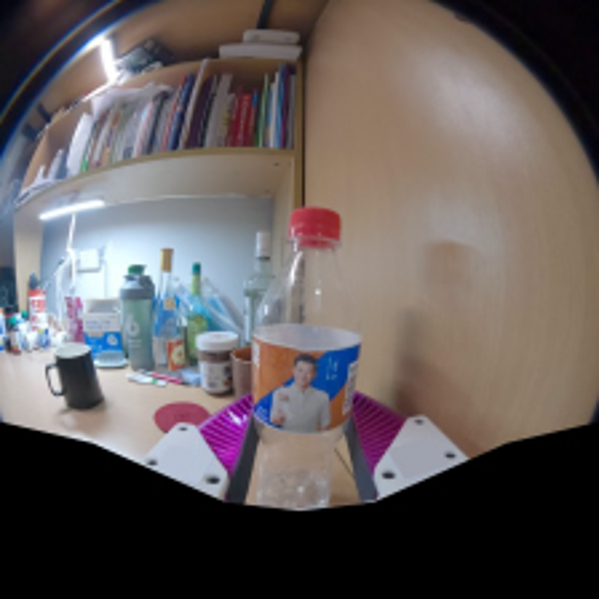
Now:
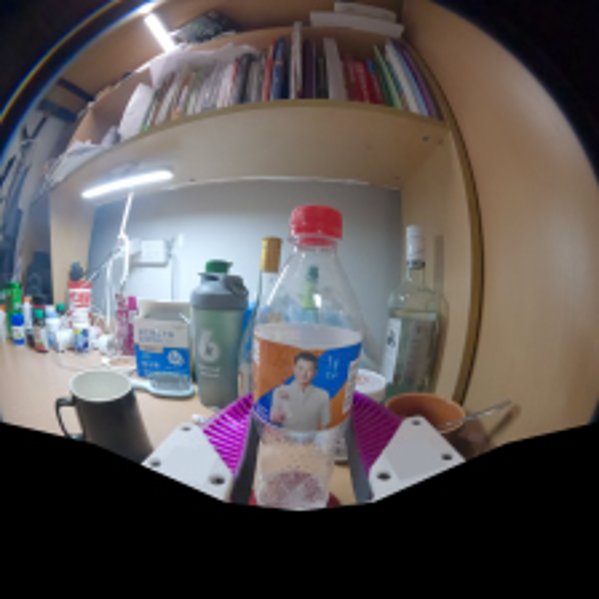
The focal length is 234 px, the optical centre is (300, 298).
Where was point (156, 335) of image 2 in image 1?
[98, 324]
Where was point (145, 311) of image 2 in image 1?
[89, 307]
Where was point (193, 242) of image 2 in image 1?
[118, 249]
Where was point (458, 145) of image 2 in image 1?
[296, 168]
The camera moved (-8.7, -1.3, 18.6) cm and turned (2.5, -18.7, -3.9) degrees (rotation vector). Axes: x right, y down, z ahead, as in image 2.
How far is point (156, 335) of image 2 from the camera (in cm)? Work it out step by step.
In image 1: (98, 324)
Lens distortion: too large to triangulate
Depth by eye ≈ 39.6 cm
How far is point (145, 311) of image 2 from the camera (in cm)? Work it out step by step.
In image 1: (89, 307)
Lens distortion: too large to triangulate
Depth by eye ≈ 40.3 cm
